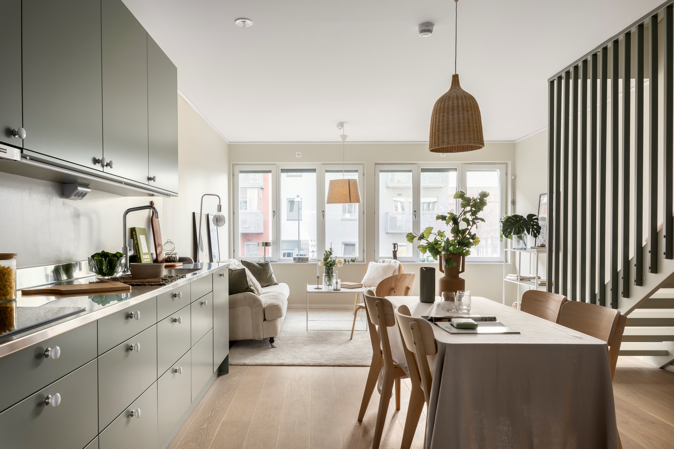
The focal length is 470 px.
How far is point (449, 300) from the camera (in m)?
2.557
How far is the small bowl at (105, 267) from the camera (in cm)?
270.0
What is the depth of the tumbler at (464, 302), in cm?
249.0
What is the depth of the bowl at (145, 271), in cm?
263.8
